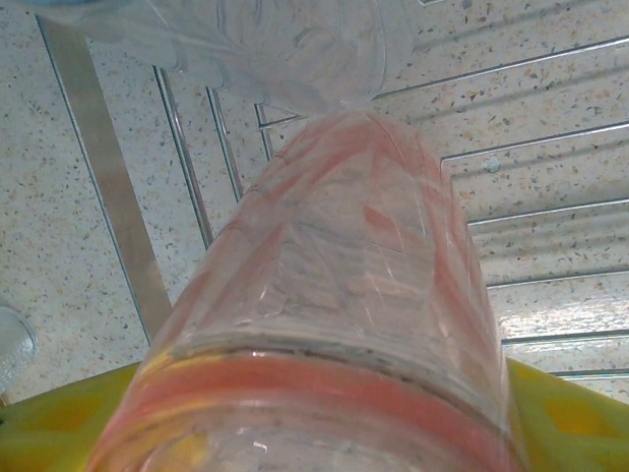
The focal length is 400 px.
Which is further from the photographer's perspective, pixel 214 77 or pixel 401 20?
pixel 214 77

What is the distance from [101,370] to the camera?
10.95 inches

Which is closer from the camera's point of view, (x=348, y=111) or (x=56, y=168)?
(x=348, y=111)

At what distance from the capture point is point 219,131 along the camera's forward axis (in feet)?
0.692

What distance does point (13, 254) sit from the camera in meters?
0.267

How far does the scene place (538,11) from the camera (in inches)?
6.50

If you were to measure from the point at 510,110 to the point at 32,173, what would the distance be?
0.275 m

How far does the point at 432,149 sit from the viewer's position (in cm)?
18.9

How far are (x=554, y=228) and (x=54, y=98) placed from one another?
0.917 feet

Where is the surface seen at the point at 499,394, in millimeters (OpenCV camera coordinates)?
(34, 29, 72)

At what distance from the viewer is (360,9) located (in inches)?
7.04

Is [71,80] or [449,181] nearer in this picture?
[449,181]

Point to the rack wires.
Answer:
[559, 139]

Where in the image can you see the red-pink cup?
(335, 297)

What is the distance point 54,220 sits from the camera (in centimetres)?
25.2

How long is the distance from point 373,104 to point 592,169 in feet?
0.340

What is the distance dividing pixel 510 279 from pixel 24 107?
29.1 centimetres

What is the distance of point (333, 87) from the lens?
191mm

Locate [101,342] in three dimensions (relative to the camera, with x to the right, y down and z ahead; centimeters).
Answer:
(-14.7, 7.3, 27.1)
